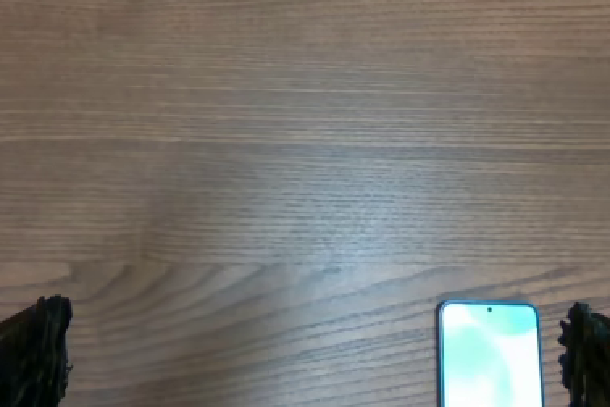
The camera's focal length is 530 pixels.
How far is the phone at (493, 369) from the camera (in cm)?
39.5
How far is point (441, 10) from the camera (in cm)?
45.0
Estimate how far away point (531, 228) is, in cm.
41.1
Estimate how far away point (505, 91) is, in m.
0.438
